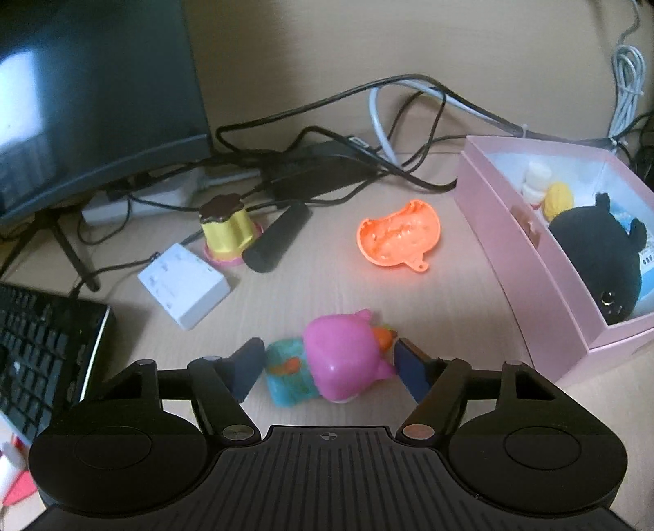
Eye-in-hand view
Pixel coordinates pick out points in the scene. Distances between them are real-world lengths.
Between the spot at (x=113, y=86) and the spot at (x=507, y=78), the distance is 0.382 m.
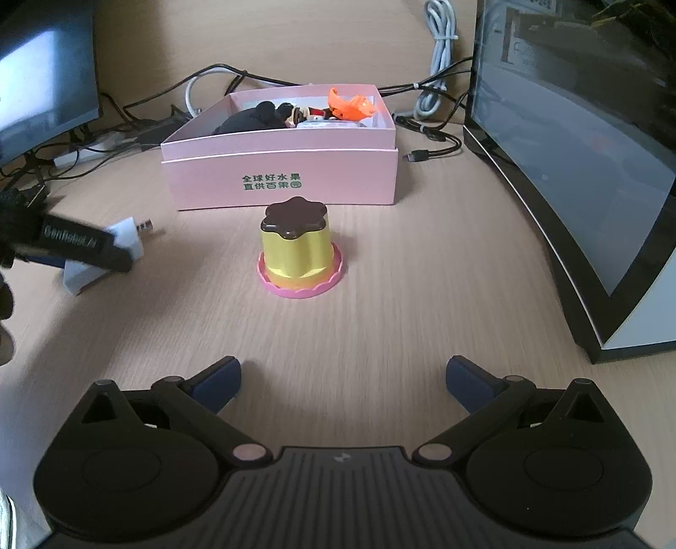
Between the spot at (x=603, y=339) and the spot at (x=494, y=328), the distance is 0.070 m.
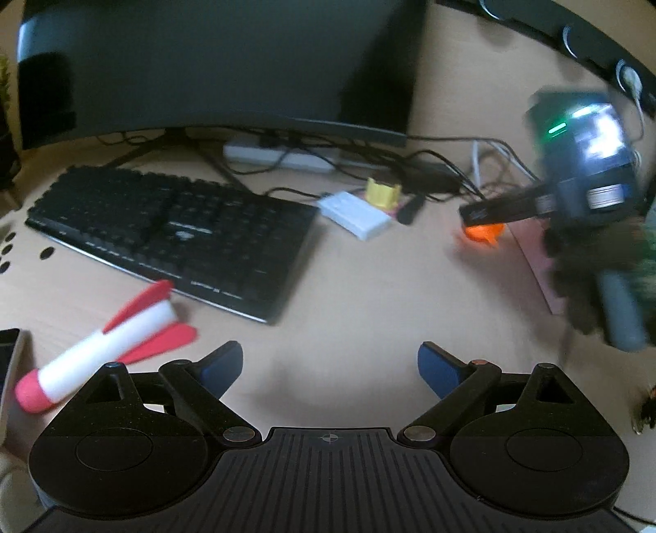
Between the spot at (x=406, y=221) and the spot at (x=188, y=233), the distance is 0.253 m.
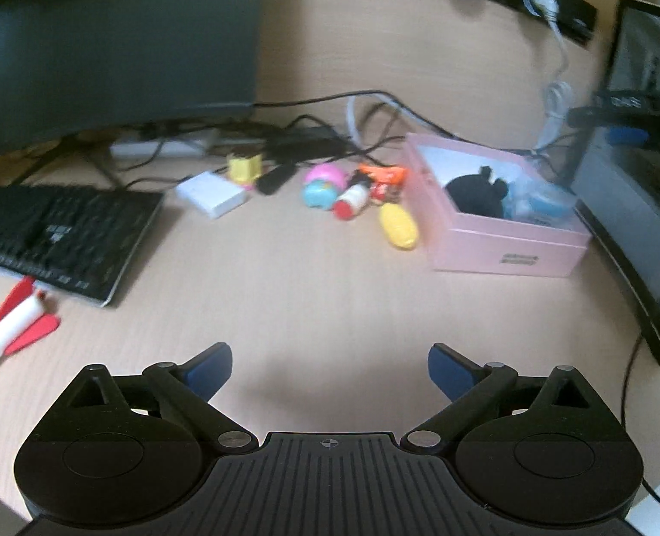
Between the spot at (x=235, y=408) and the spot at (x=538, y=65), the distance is 0.628 m.
